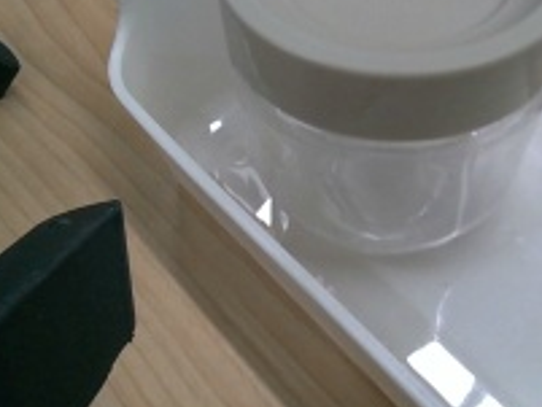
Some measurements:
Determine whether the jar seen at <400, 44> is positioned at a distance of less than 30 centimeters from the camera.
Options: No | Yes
Yes
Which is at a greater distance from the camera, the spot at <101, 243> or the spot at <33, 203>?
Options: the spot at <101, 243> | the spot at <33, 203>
the spot at <33, 203>
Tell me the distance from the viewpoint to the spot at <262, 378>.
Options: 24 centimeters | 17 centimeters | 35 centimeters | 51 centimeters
17 centimeters
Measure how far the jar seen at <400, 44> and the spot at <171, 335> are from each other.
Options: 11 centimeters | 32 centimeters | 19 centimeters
11 centimeters
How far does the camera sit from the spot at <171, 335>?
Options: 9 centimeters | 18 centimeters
18 centimeters
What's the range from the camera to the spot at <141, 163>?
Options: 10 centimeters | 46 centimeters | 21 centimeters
21 centimeters
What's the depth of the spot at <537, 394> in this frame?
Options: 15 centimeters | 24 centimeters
15 centimeters
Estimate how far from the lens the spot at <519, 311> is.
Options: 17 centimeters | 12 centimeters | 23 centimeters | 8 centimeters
17 centimeters
